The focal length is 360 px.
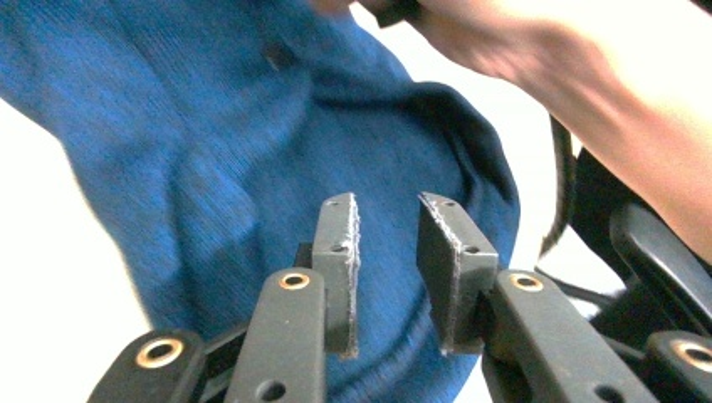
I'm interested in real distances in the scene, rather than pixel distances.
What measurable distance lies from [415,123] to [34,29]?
0.587 ft

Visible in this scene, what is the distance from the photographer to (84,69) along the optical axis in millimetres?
120

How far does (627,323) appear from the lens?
358 millimetres

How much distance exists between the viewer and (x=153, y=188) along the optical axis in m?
0.112

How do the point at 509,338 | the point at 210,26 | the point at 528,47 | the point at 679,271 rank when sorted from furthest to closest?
the point at 679,271, the point at 210,26, the point at 528,47, the point at 509,338

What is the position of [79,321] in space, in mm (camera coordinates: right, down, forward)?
(-82, 36, 108)

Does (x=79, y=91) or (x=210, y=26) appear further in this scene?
(x=210, y=26)

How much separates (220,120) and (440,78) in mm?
189

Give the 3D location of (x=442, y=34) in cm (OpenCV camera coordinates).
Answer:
(3.8, -7.2, 15.6)

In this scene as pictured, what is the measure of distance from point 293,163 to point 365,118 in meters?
0.060

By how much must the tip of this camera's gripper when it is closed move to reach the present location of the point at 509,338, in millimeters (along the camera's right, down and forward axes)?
(16, 17, -49)

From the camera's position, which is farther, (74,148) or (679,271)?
(679,271)

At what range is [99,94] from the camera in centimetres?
11.9

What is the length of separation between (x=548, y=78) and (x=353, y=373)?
14.1cm

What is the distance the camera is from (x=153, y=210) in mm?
109

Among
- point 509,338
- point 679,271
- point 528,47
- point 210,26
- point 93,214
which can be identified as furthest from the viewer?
point 679,271

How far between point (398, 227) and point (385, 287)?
0.116 feet

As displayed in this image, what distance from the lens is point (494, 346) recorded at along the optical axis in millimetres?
72

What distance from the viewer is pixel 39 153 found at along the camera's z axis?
0.103m

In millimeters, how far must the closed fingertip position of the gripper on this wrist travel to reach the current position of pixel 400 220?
79

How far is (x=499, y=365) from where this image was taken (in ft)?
0.229

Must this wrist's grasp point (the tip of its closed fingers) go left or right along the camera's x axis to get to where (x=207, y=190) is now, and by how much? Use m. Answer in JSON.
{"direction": "left", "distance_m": 0.061}

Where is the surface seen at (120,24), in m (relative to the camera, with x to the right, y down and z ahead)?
(-0.094, -0.071, 0.145)

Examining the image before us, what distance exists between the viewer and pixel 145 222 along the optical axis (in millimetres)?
105

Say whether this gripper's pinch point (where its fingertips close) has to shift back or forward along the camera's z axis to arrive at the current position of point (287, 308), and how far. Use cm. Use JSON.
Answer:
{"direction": "back", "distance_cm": 4.8}

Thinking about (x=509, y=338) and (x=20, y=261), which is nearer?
(x=509, y=338)

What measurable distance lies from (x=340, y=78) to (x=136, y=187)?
0.128 metres
